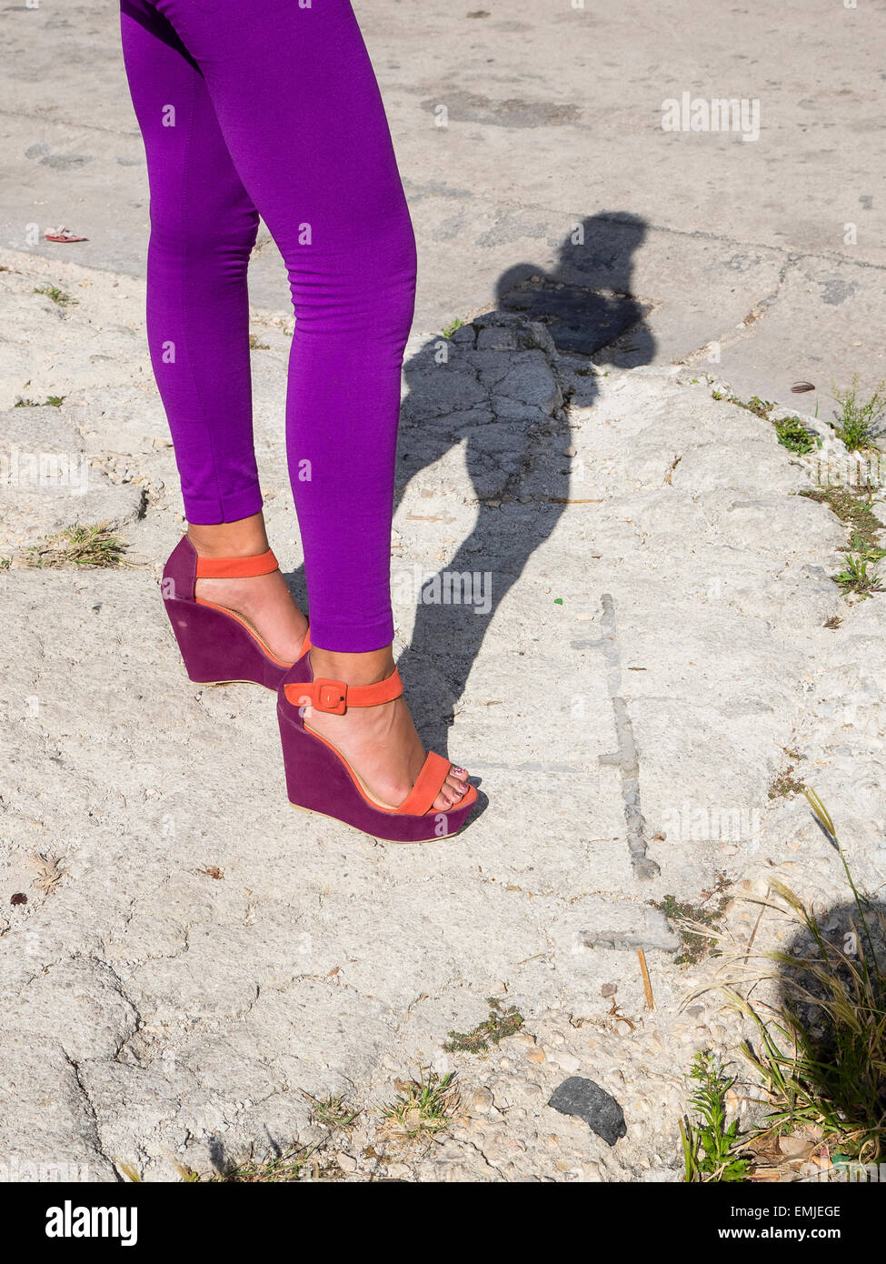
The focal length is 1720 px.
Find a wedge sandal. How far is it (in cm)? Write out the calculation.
Position in the image: (338, 777)
Edge pixels: (280, 693), (446, 837)
Size in pixels = √((446 − 280)² + (837 − 693)²) = 220 px
Physical size ≈ 22.6 cm
Depth = focal length × physical size / size in pixels = 1720 × 22.6 / 220 = 176.7 cm
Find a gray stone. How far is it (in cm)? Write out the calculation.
Position in the image: (591, 1108)
Edge pixels: (558, 1085), (626, 1133)
Size in pixels = √((626 − 558)² + (1133 − 1085)²) = 83 px
Physical size ≈ 7.6 cm
Depth = focal length × physical size / size in pixels = 1720 × 7.6 / 83 = 157.5 cm
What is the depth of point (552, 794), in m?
1.85
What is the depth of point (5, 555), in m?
2.21
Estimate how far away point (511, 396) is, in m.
2.57
